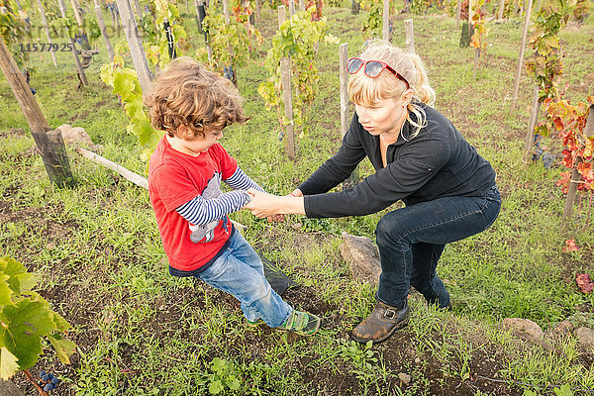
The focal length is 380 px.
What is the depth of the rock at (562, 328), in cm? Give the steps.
Edge pixels: (552, 331), (572, 325)
Real size ≈ 14.4 cm
Size in the image = √((572 − 552)² + (331 − 325)²) = 21 px
Distance from the camera = focal length × real size / size in the image = 380 × 14.4 / 21 = 260.6 cm
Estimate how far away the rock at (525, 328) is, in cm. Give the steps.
Edge pixels: (504, 319), (543, 337)
Real size ≈ 28.1 cm
Size in the image = √((543 − 504)² + (337 − 319)²) = 43 px
Distance from the camera = focal length × real size / size in the image = 380 × 28.1 / 43 = 248.3 cm
